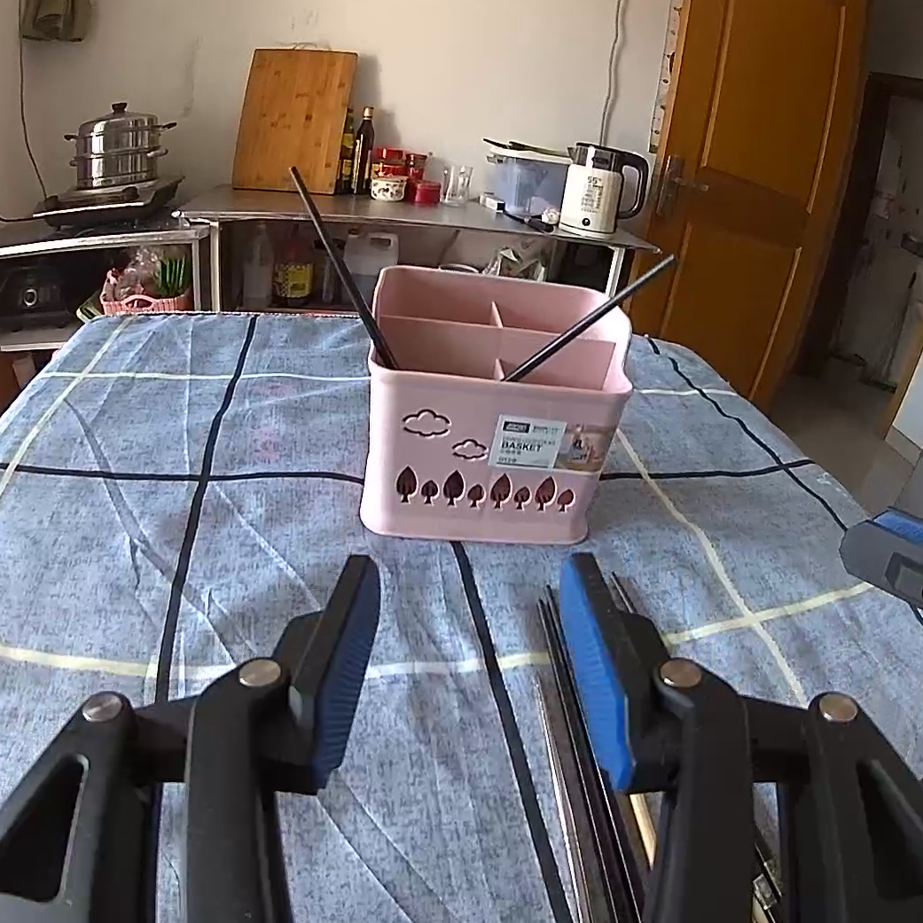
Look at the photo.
(1) Which side of the image would the pink utensil basket seen at x=472, y=456 move toward on its way to the cutting board seen at x=299, y=92, the left or the right?
Solution: left
(2) I need the image direction: is the pink utensil basket seen at x=472, y=456 up or down from the cutting board seen at x=299, y=92 in this shot?
Solution: down
(3) If the pink utensil basket seen at x=472, y=456 is your reference, is the white kettle seen at x=595, y=208 up or down in this image?
Solution: up
(4) Relative to the white kettle seen at x=595, y=208, is the cutting board seen at x=299, y=92 on the left or the right in the image?
Solution: left
(5) Is the pink utensil basket seen at x=472, y=456 narrow enough to fit between fingers that open to 0.06 m? Answer yes or no.
Solution: no
